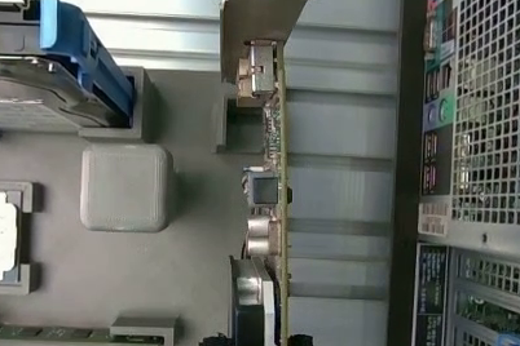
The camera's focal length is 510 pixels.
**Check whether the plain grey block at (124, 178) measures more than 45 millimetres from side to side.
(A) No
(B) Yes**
A

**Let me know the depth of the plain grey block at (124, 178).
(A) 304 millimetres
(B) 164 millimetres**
B

